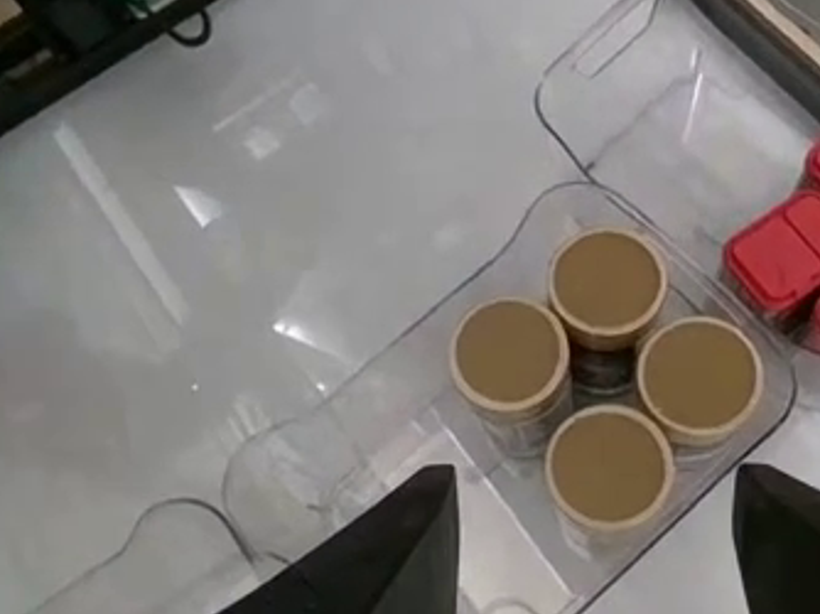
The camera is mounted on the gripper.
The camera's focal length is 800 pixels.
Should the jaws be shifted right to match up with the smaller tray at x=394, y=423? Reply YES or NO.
NO
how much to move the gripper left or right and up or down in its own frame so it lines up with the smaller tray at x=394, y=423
Left 3.7 inches; down 6.2 inches
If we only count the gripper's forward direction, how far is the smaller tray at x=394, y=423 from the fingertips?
Roughly 14.0 inches
